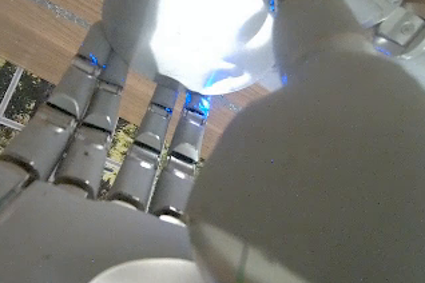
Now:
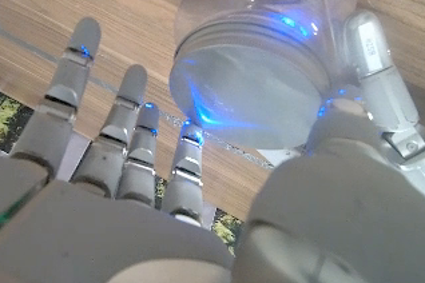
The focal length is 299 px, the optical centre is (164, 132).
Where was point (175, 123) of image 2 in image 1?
[59, 14]
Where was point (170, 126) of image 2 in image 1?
[54, 18]
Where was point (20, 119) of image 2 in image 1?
out of view
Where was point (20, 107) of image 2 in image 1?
out of view
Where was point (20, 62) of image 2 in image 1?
out of view
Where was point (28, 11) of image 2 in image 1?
out of view
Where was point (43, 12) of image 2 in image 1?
out of view
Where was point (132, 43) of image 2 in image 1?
out of view
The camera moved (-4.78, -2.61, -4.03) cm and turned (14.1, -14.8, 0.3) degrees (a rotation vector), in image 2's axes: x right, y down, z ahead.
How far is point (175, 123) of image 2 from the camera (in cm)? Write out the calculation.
Same point in image 1: (59, 14)
Lens distortion: small, but non-square pixels can throw off triangulation
Depth ≈ 47.6 cm
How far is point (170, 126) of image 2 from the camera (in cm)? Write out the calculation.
Same point in image 1: (54, 18)
Lens distortion: small, but non-square pixels can throw off triangulation
Depth ≈ 49.0 cm
